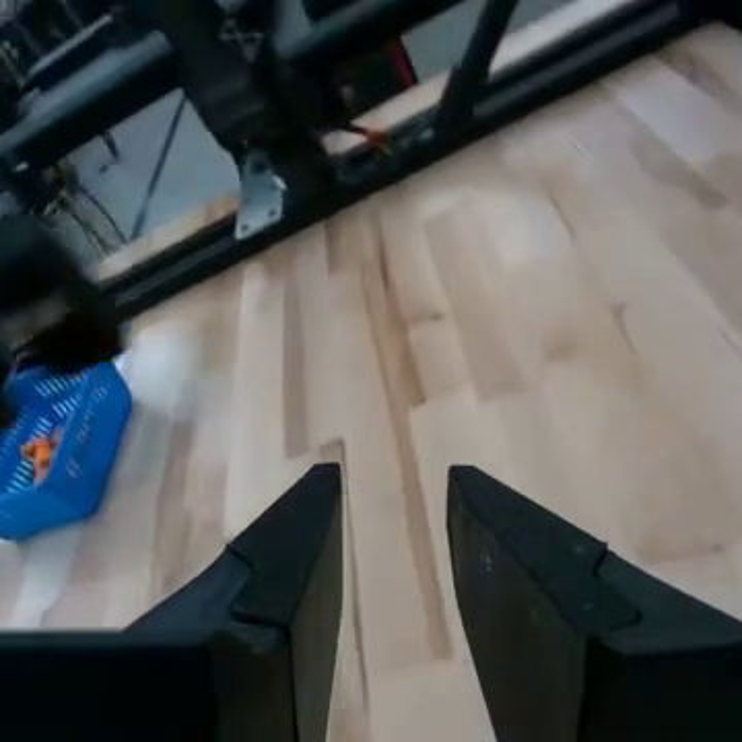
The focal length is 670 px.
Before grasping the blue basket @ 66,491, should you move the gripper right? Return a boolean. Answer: false
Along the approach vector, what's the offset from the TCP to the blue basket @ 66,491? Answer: ~31.8cm
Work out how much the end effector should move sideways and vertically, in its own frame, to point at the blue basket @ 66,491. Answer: 20.2cm to the left, 18.2cm down
